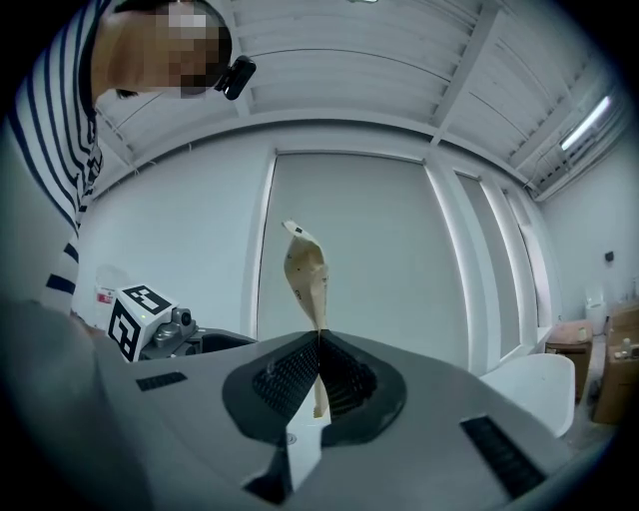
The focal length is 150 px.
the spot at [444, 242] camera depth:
101 centimeters
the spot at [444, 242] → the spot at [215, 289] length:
160 centimeters
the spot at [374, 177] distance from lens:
118 centimeters
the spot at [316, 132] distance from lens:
111 centimeters
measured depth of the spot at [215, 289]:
67 centimeters
